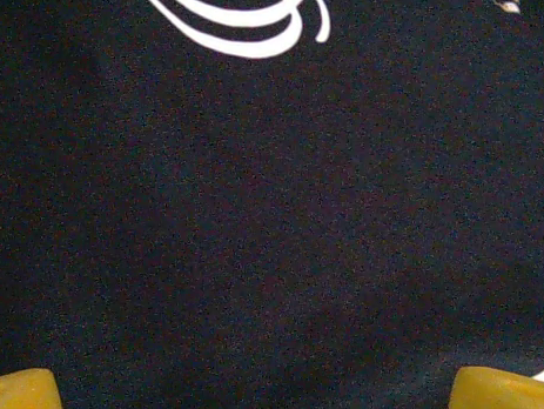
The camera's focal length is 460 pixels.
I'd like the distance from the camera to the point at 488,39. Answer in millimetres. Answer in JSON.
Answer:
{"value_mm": 175}
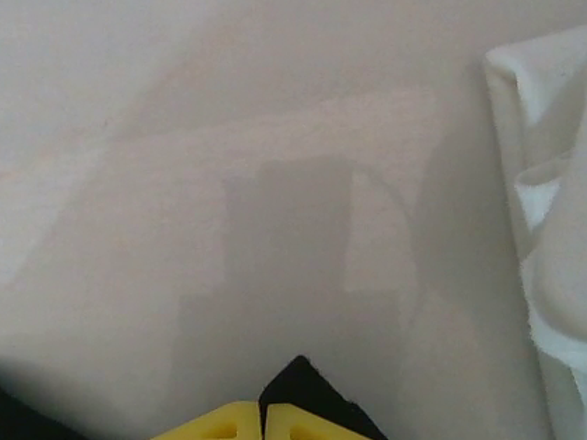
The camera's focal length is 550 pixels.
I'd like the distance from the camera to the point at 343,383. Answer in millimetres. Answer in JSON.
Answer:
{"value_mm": 128}
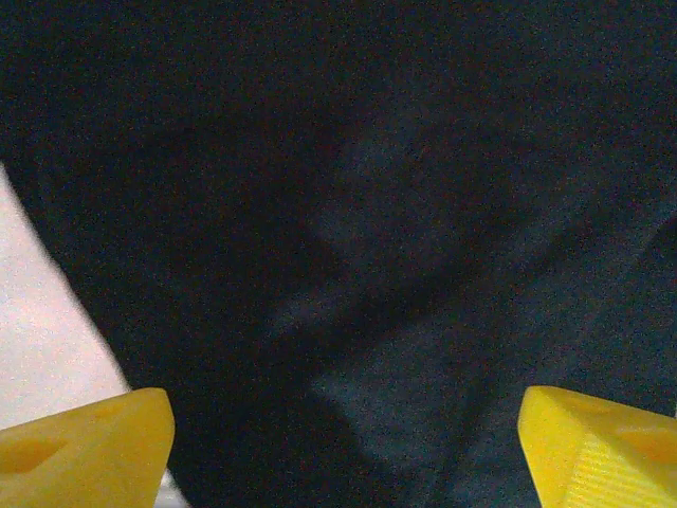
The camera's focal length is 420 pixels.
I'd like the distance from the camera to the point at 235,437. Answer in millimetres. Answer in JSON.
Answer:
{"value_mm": 149}
